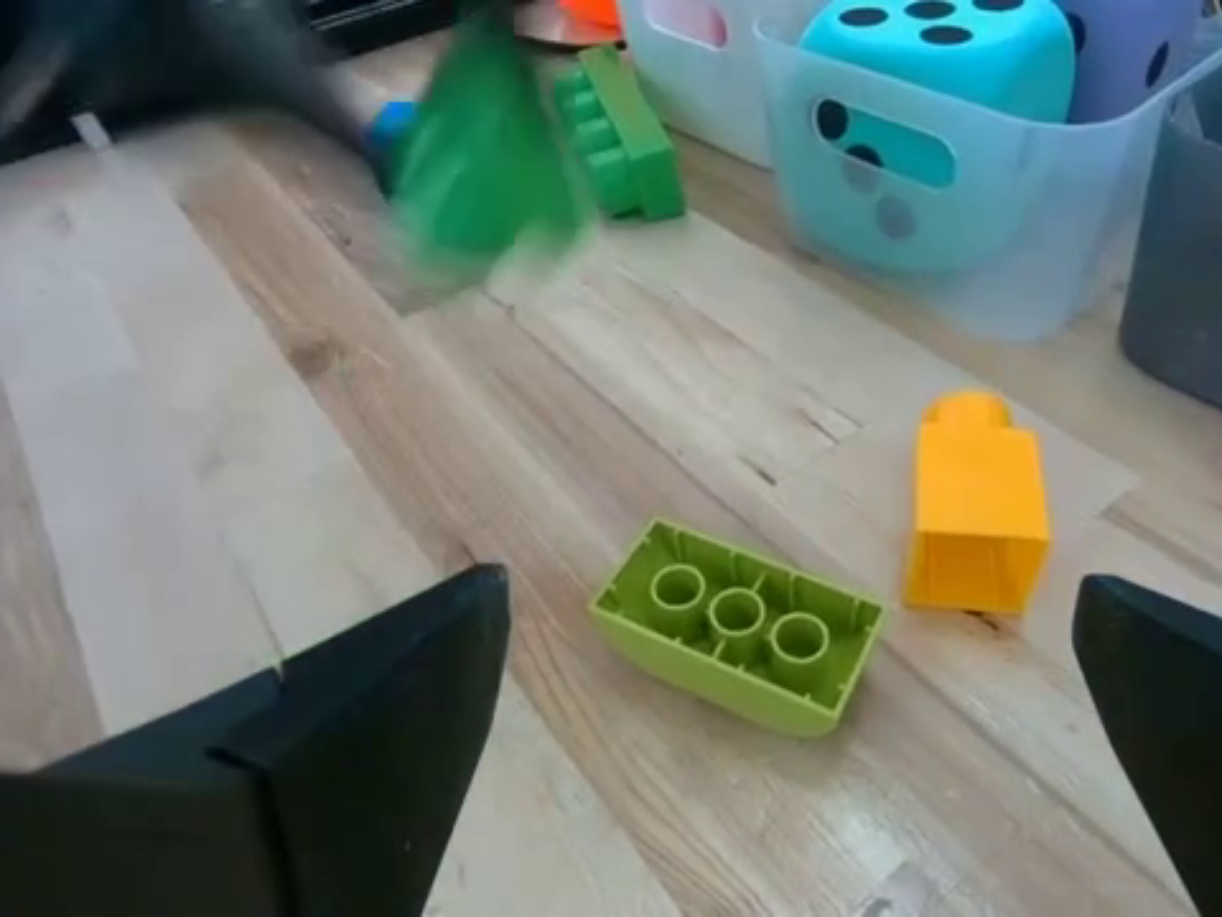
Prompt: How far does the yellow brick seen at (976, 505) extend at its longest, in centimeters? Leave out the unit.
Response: 6.1

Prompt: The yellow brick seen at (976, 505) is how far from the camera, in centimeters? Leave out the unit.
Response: 20.2

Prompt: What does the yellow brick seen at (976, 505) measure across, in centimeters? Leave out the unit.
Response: 3.2

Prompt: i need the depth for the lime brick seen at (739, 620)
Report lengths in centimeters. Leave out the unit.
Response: 20.1

